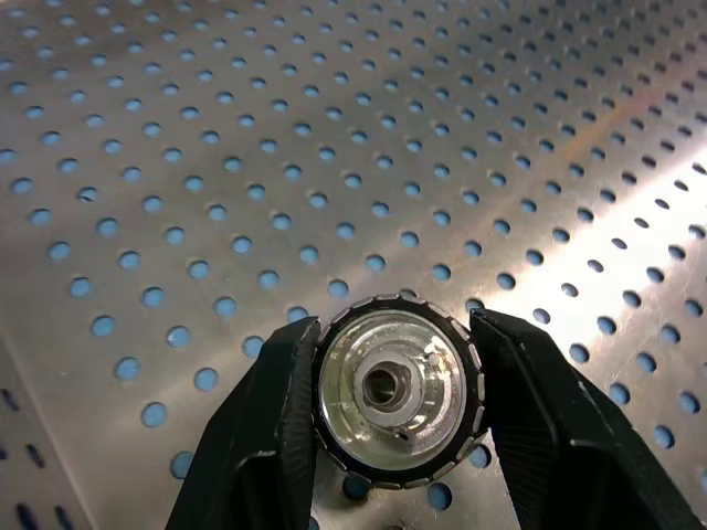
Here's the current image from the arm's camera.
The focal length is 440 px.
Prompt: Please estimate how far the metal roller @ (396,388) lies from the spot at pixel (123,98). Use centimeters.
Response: 17.8

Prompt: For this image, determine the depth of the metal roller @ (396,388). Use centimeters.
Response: 8.9

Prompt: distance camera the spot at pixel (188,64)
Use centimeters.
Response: 20.4

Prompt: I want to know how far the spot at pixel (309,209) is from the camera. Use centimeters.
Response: 17.1

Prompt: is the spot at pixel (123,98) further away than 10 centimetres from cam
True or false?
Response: True.

